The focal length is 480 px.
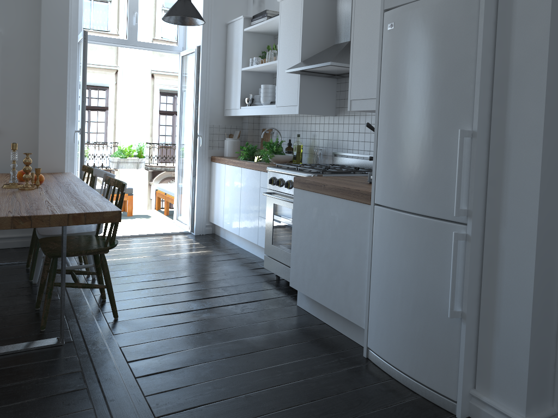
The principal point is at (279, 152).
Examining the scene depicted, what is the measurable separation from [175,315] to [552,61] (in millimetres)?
2467

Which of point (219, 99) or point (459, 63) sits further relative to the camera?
point (219, 99)

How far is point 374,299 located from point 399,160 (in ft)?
2.43

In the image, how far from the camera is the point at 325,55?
3.70 metres

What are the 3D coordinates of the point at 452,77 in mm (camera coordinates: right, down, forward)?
(741, -318, 2048)

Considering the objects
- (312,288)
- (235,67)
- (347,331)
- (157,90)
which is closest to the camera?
(347,331)

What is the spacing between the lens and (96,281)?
358 cm

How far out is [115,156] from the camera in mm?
6505

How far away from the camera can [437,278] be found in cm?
209

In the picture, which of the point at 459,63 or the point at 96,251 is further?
the point at 96,251

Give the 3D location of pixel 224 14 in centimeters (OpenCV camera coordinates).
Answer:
(-60, -153, 535)

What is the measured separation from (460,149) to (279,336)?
151 centimetres

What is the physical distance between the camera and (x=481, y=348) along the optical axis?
2.00 metres

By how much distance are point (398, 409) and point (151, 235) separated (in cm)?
366

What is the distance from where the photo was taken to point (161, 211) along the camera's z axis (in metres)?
6.68

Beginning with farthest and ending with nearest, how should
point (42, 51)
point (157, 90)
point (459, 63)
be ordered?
point (157, 90)
point (42, 51)
point (459, 63)

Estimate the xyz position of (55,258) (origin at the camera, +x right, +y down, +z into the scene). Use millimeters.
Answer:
(-1281, 613, 2747)

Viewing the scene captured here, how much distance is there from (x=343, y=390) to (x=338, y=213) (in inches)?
36.6

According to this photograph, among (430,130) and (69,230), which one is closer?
(430,130)

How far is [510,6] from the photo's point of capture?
1912 mm

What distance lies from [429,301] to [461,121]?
2.65 ft

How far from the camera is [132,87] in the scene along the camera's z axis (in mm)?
12928

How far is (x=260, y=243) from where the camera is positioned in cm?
430
